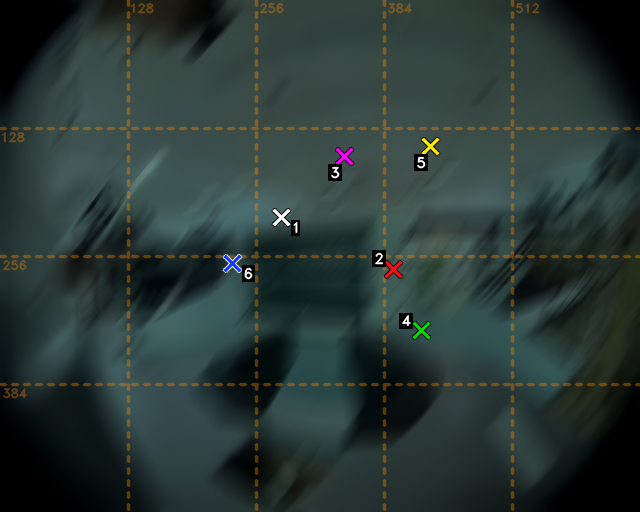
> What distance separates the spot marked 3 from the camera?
407 cm
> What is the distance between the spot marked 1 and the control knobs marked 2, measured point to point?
533 cm
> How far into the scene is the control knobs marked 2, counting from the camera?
26 cm
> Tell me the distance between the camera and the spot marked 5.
322 cm
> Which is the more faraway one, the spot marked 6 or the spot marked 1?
The spot marked 1
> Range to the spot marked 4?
29 cm
